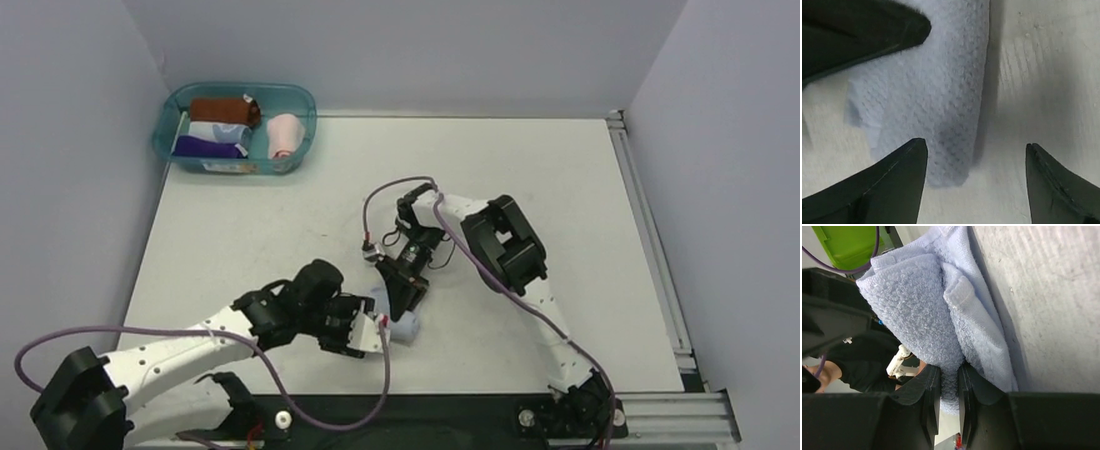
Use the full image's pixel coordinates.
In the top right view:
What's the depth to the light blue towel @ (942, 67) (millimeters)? 174 millimeters
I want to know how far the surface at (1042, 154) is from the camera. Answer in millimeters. 121 millimeters
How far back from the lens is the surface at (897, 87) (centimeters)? 19 centimeters
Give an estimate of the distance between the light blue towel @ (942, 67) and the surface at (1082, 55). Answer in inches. 3 inches
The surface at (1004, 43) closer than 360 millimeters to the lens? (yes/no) Yes
